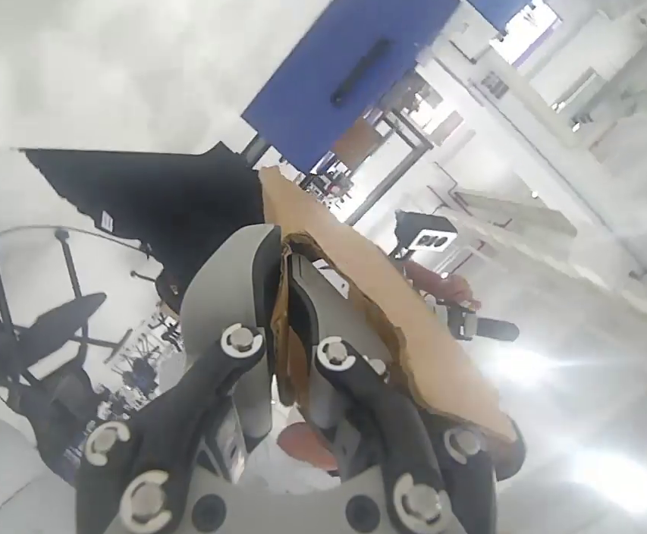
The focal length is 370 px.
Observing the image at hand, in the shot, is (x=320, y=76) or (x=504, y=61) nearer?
(x=320, y=76)

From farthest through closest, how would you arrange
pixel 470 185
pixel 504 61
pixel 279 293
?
pixel 470 185 → pixel 504 61 → pixel 279 293

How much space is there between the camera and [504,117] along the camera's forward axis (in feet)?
18.53

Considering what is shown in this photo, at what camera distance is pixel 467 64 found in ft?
18.23

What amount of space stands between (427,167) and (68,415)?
7.04 metres

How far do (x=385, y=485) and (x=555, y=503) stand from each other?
247.64 inches

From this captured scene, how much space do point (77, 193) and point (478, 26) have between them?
5813 millimetres

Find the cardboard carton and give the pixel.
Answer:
(395,324)

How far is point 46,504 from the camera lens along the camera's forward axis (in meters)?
0.33

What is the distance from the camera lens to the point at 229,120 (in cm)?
58.8

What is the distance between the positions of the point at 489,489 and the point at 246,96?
24.10 inches

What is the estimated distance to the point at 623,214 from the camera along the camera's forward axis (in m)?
5.38

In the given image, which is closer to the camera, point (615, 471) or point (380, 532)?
point (380, 532)

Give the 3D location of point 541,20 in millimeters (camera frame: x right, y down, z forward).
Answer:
(3320, -3739, 5511)

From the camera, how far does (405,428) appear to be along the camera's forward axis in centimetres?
7.5

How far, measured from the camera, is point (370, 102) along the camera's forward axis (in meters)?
0.66

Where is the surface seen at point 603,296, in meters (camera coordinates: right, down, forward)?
(3.946, 0.424, 5.307)

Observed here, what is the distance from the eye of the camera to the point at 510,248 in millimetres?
6957
